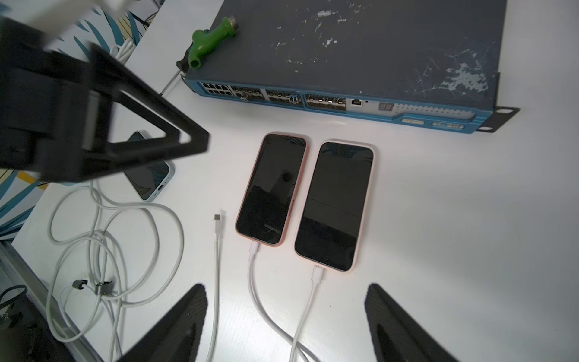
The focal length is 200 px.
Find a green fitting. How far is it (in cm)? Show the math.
Location: (212, 41)
Edge pixels: (188, 58), (231, 17)
Span in pixels = √((231 - 188)² + (58 - 17)²) = 59 px
Physical span ≈ 9.8 cm
Distance = focal length · physical span / span in pixels = 200 · 9.8 / 59 = 33.2 cm
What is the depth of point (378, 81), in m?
0.250
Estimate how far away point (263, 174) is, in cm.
30.0
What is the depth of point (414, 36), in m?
0.253
